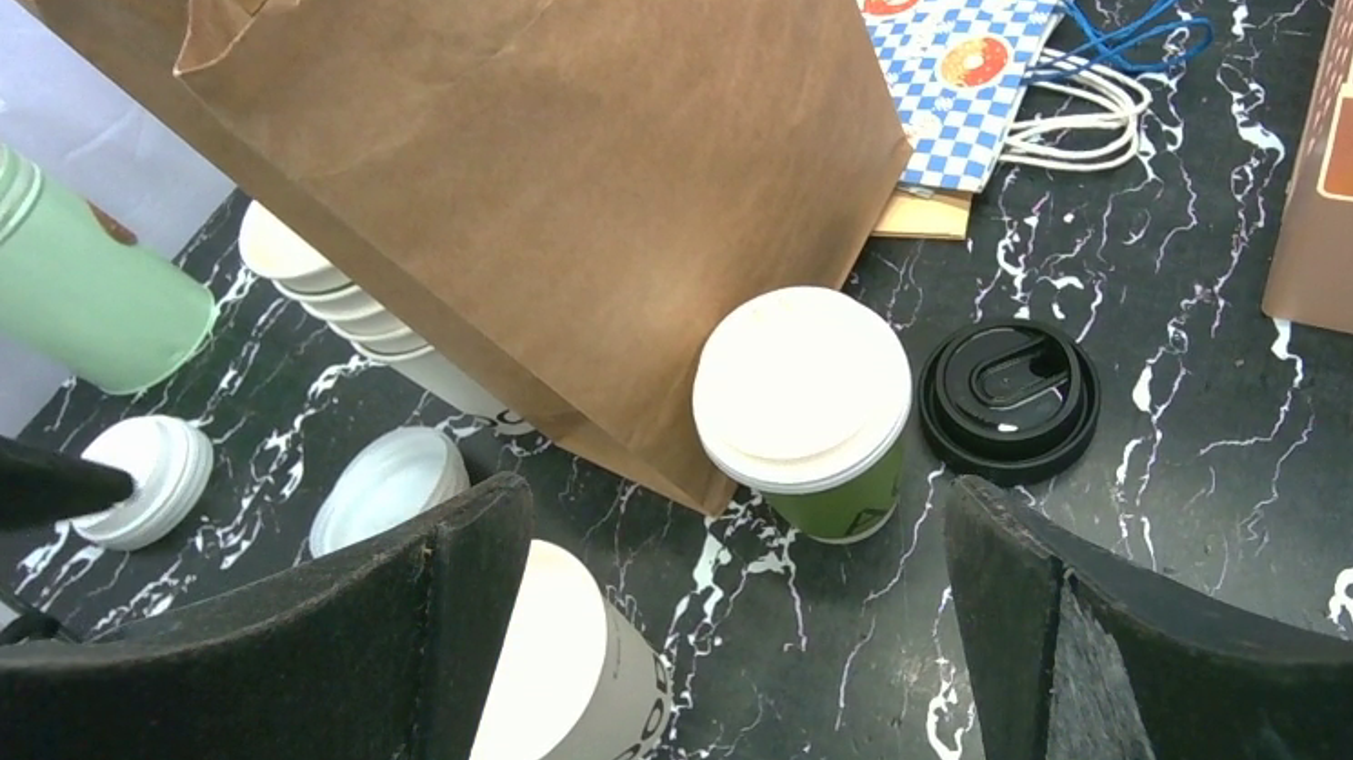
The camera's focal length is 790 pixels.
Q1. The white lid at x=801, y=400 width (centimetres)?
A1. 8.6 cm.

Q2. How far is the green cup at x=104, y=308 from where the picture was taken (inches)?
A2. 21.4 in.

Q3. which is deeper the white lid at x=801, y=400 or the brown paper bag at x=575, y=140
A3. The white lid.

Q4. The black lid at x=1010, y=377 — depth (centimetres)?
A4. 39.3 cm.

